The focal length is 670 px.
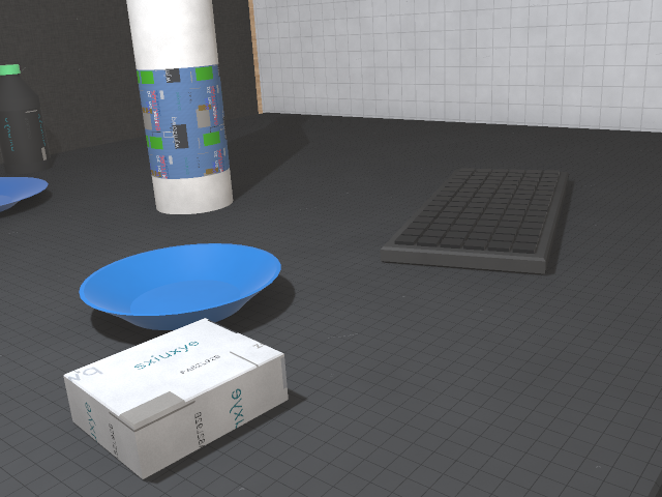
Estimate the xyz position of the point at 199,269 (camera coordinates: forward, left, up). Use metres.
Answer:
(0.538, 0.106, -0.017)

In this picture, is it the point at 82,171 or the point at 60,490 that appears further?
the point at 82,171

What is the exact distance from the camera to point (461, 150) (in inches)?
39.06

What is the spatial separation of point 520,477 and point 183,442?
0.504 feet

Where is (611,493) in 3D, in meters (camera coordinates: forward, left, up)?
(0.278, -0.116, -0.101)

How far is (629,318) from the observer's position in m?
0.43

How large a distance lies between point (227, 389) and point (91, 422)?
2.75 inches

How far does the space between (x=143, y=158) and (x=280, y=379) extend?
803mm

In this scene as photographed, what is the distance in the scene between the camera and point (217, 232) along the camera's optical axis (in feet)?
2.18

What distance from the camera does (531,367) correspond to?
0.38 meters

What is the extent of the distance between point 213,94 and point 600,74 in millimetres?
669

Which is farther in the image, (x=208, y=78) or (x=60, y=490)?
(x=208, y=78)

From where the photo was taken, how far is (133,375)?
33.7cm

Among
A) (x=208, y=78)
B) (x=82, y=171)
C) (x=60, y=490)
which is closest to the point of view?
(x=60, y=490)

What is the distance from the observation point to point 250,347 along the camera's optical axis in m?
0.36

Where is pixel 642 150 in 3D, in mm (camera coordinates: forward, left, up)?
(919, -426, 134)

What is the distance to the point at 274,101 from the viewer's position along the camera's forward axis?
153.7cm

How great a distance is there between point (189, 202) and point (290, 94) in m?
0.82

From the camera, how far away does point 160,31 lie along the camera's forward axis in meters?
0.68

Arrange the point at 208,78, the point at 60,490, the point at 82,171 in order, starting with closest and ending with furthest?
the point at 60,490
the point at 208,78
the point at 82,171

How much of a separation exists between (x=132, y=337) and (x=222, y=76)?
3.781ft

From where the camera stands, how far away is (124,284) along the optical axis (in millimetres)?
508
